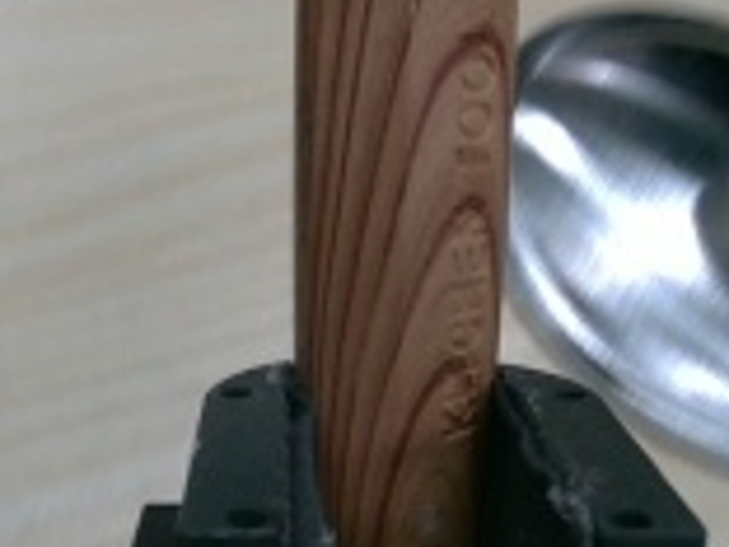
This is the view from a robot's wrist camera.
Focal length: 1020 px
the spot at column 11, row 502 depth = 184 mm
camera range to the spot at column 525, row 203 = 262 mm
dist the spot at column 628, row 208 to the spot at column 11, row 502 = 169 mm
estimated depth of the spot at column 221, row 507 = 75 mm
